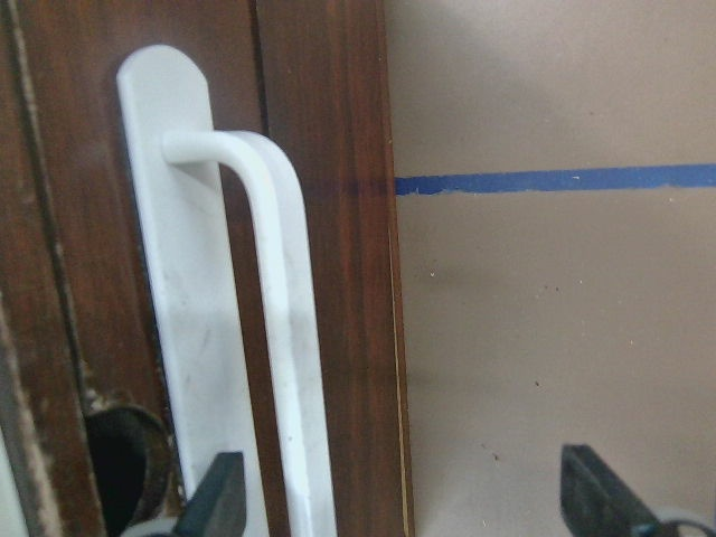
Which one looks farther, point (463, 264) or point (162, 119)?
point (463, 264)

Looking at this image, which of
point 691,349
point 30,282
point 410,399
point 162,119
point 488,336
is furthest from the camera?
point 410,399

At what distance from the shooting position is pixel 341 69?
21.8 cm

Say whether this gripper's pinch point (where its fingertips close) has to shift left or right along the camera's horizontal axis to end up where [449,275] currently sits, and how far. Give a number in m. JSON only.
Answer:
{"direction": "right", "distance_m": 0.034}

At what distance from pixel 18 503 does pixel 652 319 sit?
245 millimetres

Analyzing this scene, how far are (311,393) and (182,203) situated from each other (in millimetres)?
59

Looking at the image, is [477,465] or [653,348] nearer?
[653,348]

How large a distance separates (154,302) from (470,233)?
0.577 feet

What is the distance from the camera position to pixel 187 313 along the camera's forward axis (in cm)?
13.6

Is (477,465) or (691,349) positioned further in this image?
(477,465)

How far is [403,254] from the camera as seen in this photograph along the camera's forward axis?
0.935 feet

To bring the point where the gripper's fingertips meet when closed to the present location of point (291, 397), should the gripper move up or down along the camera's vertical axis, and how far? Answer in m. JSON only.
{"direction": "up", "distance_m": 0.027}

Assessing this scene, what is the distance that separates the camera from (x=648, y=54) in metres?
0.22

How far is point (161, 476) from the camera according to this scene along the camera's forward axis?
13.7 centimetres

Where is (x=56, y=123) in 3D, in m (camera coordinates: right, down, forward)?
(-0.064, -0.030, 0.107)

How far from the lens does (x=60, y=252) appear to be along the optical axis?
0.358 feet

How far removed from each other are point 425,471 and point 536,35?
0.797 ft

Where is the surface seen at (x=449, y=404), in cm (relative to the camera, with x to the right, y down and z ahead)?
(4.8, 7.9, 29.2)

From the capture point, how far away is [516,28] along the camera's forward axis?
238 mm

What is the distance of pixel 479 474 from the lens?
0.29 meters

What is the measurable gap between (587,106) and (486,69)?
0.05m

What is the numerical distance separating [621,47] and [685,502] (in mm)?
216

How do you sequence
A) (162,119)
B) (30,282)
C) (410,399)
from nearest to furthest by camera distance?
(30,282) < (162,119) < (410,399)

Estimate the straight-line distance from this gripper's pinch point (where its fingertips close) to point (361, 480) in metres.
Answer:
0.10

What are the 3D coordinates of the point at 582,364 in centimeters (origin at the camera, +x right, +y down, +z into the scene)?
(10.8, 4.9, 25.7)

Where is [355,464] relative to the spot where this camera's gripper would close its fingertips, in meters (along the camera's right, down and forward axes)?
(-0.015, 0.034, 0.083)

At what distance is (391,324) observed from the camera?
0.904ft
